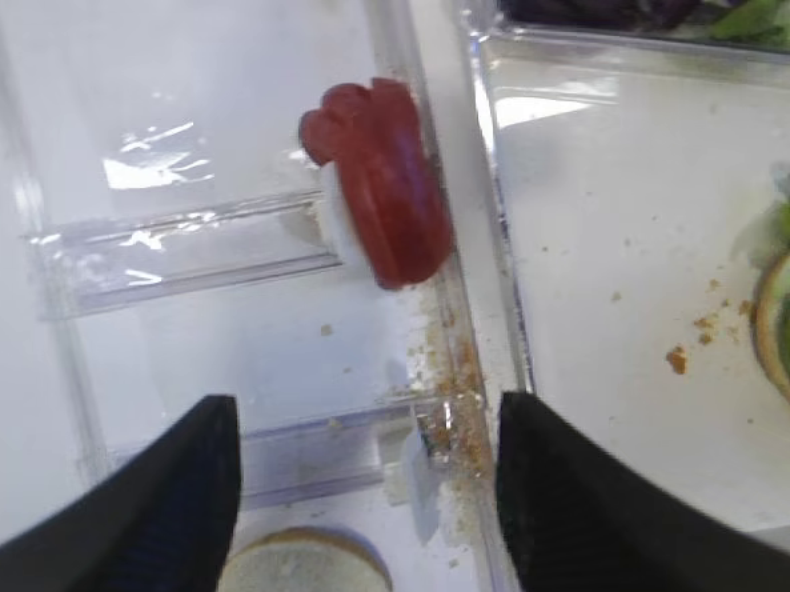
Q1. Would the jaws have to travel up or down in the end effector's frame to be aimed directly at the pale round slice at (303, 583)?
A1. down

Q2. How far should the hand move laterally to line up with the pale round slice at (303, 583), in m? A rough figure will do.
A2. 0.03 to the left

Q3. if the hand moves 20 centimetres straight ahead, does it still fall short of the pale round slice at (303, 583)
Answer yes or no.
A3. No.

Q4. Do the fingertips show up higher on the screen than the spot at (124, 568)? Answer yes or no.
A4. Yes.

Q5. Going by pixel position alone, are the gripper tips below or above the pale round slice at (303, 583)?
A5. Above.

